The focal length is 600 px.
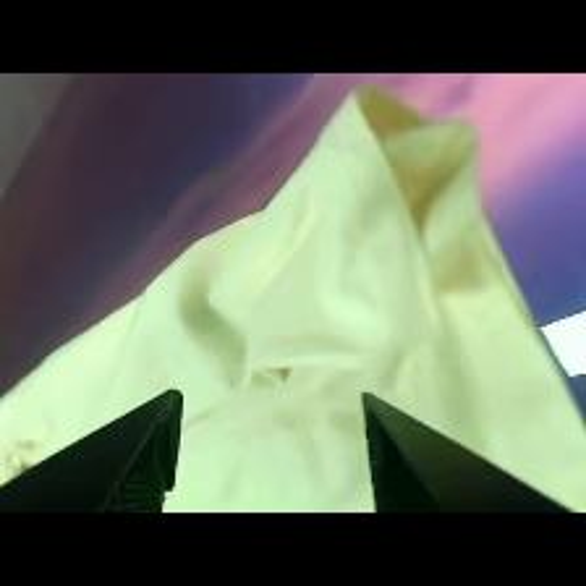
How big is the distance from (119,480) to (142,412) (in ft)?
0.10

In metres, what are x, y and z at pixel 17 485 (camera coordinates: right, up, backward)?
(-0.043, -0.029, -0.108)

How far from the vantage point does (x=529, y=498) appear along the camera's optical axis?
0.342 ft

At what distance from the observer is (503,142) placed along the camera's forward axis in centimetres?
20.2

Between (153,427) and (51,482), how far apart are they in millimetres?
33

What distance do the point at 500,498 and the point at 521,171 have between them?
135 millimetres

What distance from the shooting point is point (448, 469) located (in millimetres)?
115

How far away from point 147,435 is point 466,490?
0.222 ft

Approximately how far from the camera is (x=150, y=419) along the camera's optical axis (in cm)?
14.1

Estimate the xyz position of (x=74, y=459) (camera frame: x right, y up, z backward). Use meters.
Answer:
(-0.036, -0.026, -0.119)

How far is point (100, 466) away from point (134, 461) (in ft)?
0.04

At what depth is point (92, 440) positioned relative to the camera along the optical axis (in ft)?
0.42

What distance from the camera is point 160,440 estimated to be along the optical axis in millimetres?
144

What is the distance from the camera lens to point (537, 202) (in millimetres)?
200

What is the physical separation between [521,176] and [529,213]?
0.041 ft

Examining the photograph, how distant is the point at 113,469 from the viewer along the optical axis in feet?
0.38

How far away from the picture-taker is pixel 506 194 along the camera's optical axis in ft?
0.68

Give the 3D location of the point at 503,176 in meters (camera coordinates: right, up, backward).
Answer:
(0.085, 0.051, -0.205)
